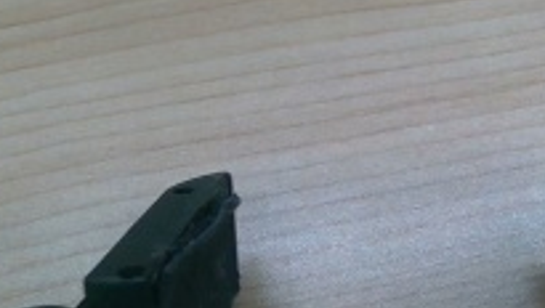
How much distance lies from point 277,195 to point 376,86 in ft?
0.115

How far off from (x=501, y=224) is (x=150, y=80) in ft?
0.274

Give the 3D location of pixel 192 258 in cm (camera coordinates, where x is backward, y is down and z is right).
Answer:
(-7.5, 1.4, -1.0)

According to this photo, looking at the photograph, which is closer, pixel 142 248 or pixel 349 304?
pixel 142 248

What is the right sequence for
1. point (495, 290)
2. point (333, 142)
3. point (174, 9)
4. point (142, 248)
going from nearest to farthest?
point (142, 248) < point (495, 290) < point (333, 142) < point (174, 9)

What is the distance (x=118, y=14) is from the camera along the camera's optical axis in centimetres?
15.1

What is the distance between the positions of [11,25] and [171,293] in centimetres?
10.8

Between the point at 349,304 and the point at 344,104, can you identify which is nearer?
the point at 349,304

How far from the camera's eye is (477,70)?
0.426ft

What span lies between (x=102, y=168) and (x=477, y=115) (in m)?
0.081

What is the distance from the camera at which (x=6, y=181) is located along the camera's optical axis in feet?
0.415

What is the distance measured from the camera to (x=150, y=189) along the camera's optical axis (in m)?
0.122

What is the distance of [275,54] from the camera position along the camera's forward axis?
0.454 feet

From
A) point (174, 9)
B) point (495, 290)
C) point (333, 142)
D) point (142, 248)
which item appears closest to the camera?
point (142, 248)

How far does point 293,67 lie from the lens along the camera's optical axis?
0.136m

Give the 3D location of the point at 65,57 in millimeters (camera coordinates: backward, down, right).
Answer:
(-144, -22, -48)

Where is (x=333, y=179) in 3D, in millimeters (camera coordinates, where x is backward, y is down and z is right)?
(-118, 5, 13)

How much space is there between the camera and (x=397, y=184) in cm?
11.6

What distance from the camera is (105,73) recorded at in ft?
0.460

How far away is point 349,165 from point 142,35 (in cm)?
6.2

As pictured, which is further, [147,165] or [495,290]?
[147,165]

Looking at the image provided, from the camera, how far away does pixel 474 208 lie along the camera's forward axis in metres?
0.111
